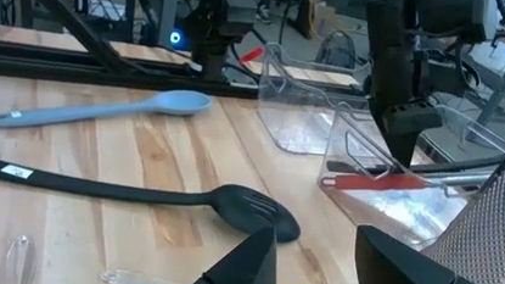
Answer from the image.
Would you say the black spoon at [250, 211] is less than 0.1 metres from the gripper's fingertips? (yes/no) no
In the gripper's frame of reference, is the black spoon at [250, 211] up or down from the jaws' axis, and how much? down: 0.116 metres
